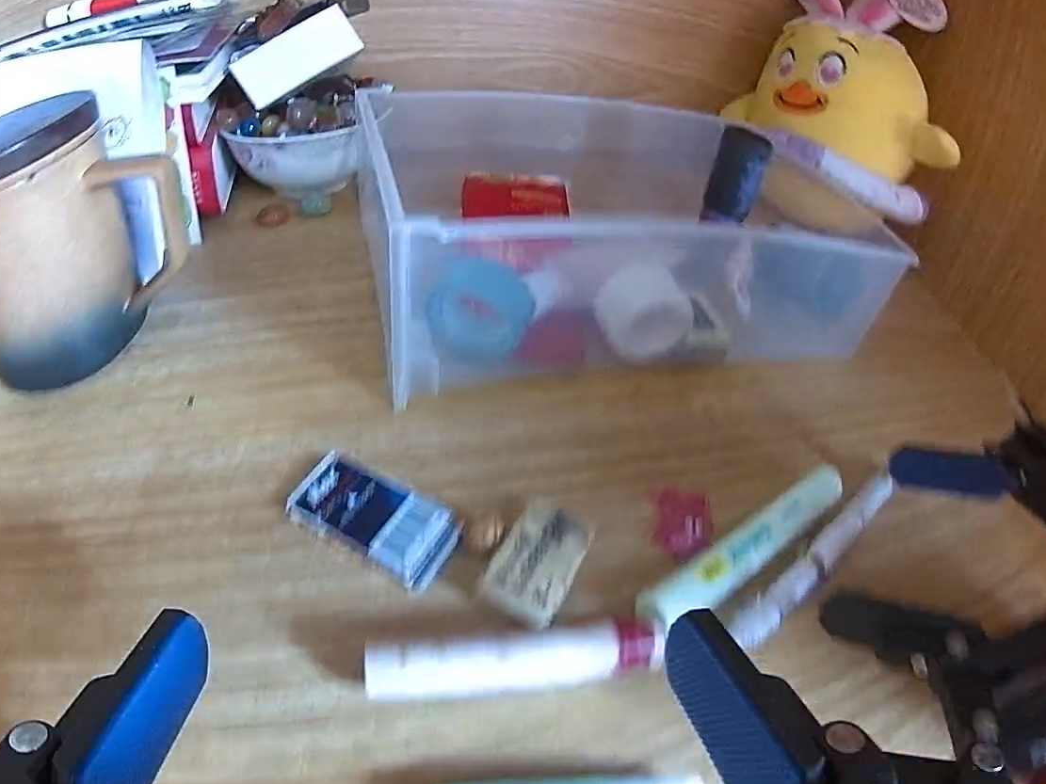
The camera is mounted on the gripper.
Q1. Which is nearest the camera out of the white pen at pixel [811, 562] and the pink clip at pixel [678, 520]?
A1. The white pen

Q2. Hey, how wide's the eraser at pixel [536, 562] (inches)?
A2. About 1.0in

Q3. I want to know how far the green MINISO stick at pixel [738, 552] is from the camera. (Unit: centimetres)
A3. About 16.6cm

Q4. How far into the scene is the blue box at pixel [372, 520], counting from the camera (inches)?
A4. About 7.1in

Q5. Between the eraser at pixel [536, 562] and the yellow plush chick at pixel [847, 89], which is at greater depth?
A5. The yellow plush chick

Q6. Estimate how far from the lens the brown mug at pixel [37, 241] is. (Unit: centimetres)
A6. About 16.9cm

